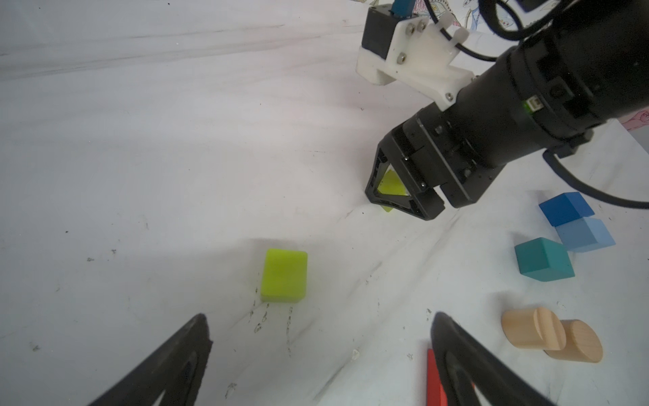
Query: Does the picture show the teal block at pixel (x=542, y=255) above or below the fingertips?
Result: Above
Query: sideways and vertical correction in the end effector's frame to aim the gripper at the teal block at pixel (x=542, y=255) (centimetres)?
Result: Right: 22.4 centimetres, down: 6.4 centimetres
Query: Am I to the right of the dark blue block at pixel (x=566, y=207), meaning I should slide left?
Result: No
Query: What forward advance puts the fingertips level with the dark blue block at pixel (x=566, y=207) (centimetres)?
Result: 17.6 centimetres
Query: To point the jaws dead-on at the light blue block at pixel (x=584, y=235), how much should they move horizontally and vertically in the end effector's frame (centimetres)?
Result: Right: 30.5 centimetres, down: 6.7 centimetres
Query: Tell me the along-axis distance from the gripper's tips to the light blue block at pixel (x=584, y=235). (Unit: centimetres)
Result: 15.0 centimetres
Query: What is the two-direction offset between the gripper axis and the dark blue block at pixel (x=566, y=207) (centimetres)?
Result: Right: 30.0 centimetres, down: 4.7 centimetres
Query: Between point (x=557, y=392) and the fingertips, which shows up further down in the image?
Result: Point (x=557, y=392)
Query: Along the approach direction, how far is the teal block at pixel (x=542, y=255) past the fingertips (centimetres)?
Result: 11.5 centimetres
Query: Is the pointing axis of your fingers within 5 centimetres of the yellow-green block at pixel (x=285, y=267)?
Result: Yes
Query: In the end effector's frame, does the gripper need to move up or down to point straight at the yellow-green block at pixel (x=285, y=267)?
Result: Down
